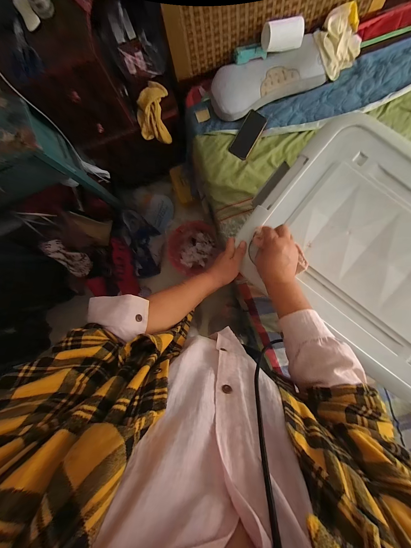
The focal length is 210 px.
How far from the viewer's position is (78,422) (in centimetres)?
17.4

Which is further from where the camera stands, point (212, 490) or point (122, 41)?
point (122, 41)

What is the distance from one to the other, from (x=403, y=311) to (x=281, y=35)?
3.045ft

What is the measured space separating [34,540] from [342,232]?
60.3 cm

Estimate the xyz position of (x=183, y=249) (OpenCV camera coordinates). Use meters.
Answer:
(-0.120, -0.135, 1.161)

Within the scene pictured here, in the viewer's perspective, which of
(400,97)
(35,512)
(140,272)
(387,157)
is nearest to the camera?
(35,512)

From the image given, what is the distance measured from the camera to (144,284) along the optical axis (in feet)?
4.036

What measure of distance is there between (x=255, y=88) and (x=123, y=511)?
1.064 m

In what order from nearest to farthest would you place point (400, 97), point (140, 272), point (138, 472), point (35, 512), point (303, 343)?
1. point (35, 512)
2. point (138, 472)
3. point (303, 343)
4. point (400, 97)
5. point (140, 272)

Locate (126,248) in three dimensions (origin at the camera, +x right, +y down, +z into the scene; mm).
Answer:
(-422, -138, 1125)

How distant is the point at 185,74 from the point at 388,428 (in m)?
1.106

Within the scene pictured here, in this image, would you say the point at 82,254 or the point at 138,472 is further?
the point at 82,254

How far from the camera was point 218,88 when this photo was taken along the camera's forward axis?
0.753 metres

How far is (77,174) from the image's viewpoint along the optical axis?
86.4cm

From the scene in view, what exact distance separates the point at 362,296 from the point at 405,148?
330mm

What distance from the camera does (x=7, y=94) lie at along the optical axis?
59.1 centimetres

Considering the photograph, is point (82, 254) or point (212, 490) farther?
point (82, 254)

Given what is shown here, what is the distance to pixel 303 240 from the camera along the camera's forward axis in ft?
1.619

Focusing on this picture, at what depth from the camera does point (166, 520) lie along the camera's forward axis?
0.450 feet

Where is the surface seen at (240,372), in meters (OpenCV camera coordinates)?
(0.051, 0.144, 0.307)

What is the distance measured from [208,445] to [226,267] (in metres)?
0.323

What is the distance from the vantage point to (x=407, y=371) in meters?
0.488

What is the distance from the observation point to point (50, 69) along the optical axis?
61.0cm
